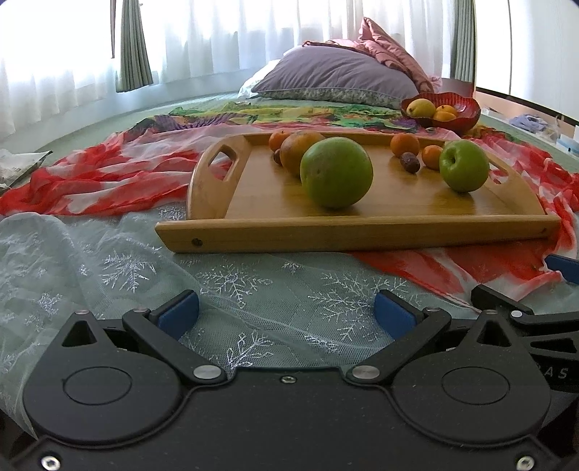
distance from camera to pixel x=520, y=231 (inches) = 6.8
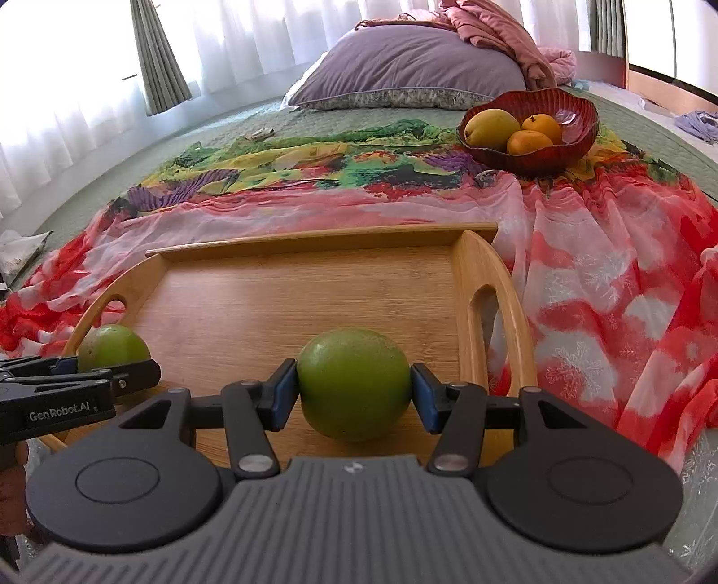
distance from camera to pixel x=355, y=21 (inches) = 45.1
